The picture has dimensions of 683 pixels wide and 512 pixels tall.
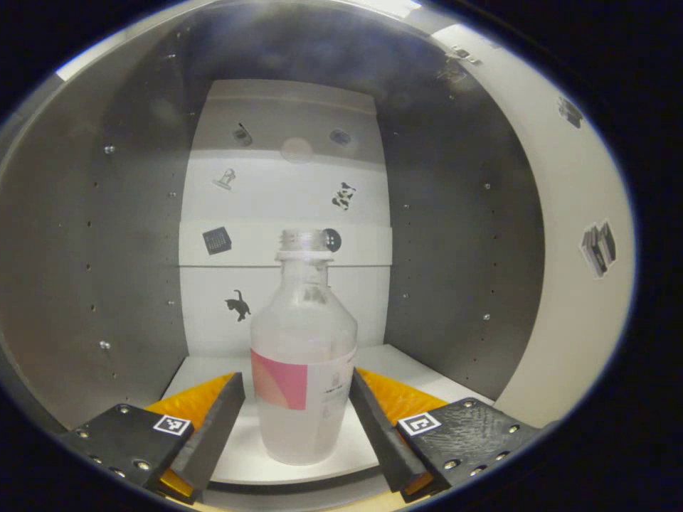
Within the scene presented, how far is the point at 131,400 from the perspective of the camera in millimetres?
92

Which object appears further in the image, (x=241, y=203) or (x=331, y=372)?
(x=241, y=203)

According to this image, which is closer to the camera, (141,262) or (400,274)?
(141,262)

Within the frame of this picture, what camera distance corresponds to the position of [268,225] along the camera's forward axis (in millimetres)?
352

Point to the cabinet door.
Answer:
[567, 284]

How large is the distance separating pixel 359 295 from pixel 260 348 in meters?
0.315

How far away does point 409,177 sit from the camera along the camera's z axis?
1.218 ft

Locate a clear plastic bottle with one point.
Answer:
(302, 356)

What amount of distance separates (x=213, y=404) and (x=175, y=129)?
1.178 feet

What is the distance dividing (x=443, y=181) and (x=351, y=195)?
17.5 centimetres

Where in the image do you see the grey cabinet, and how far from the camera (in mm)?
(126, 249), 135 mm

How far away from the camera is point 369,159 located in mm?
429

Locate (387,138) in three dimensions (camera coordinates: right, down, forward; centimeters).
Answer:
(11.0, -28.0, 42.1)

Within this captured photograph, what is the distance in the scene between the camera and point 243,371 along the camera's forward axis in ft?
0.911

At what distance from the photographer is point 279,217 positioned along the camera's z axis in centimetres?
36.0

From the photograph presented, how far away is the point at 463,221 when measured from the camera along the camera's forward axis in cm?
26.8

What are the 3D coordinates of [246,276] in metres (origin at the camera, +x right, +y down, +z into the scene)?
(-0.150, 0.038, 0.337)

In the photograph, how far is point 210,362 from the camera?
0.281 metres

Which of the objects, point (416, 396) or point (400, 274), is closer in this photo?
point (416, 396)

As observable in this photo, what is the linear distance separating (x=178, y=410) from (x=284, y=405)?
0.058m
